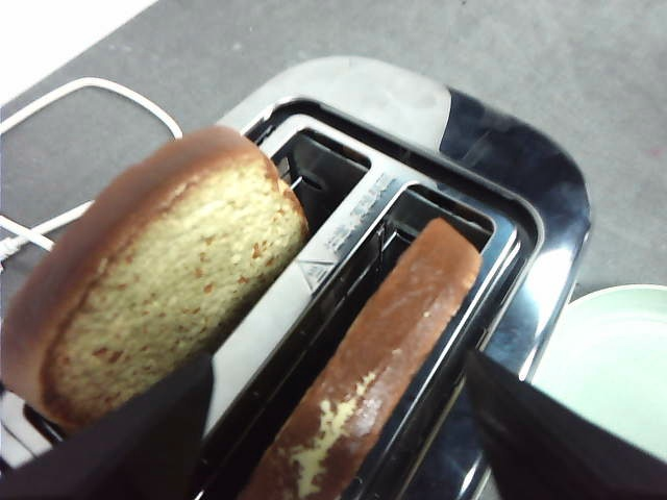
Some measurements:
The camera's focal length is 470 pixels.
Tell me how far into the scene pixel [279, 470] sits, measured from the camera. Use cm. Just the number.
10.3
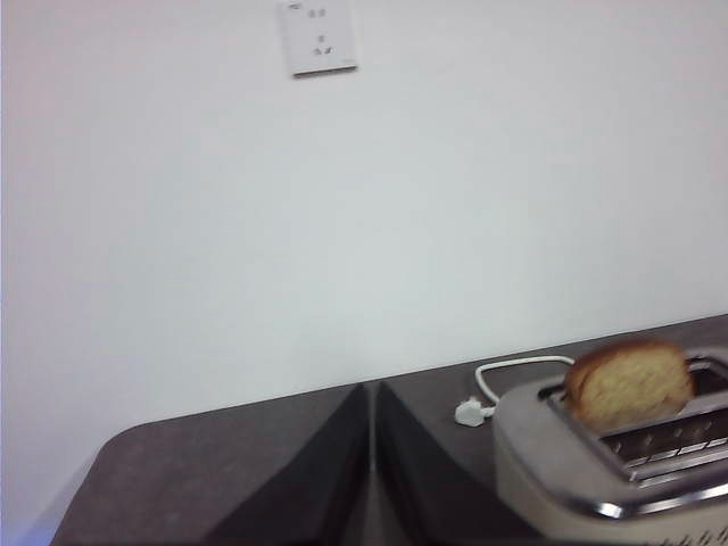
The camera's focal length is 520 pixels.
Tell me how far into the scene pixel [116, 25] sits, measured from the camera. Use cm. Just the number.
67.6
